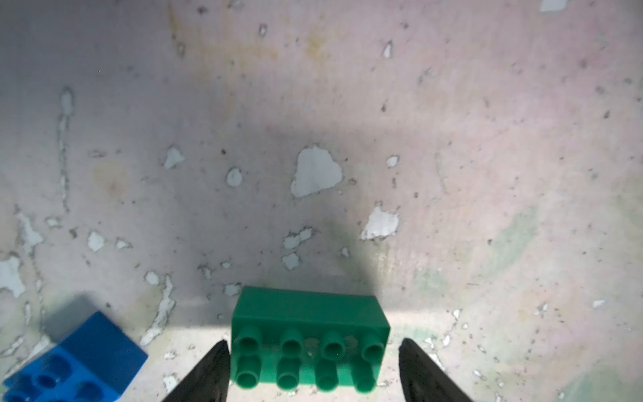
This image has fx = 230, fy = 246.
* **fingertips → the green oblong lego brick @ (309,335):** 0.9 centimeters.
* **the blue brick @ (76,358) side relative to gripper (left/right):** Left.
